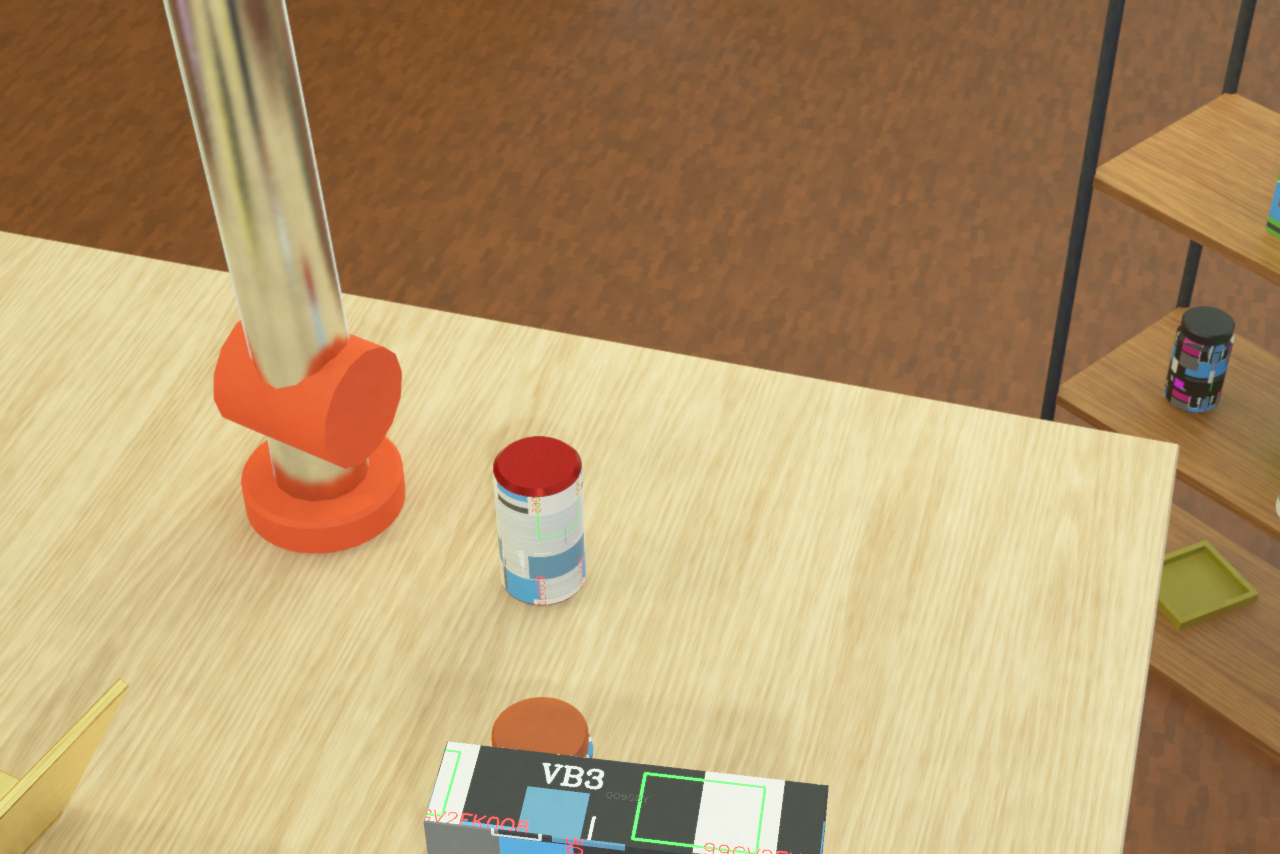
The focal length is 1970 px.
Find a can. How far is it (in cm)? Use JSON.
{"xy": [540, 519], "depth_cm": 144.3}
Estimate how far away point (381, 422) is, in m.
1.527
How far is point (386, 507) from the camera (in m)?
1.556
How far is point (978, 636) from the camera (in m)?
1.480
